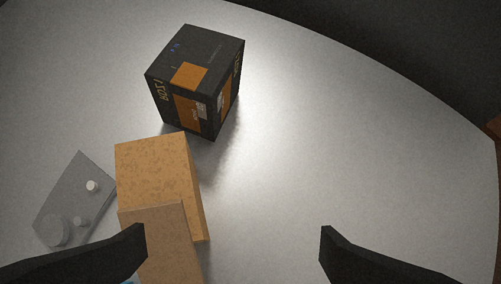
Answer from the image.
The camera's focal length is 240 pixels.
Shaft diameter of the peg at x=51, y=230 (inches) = 1.4
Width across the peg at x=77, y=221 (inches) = 0.4
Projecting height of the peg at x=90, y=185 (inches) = 0.3
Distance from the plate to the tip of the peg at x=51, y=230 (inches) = 0.4
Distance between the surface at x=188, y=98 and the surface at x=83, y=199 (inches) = 6.1
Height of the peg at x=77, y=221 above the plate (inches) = 0.4
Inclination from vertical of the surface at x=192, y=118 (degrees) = 0
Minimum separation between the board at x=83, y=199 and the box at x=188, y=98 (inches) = 3.3
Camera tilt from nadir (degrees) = 25
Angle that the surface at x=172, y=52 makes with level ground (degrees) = 0
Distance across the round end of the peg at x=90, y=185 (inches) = 0.4
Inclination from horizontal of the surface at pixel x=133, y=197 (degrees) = 0
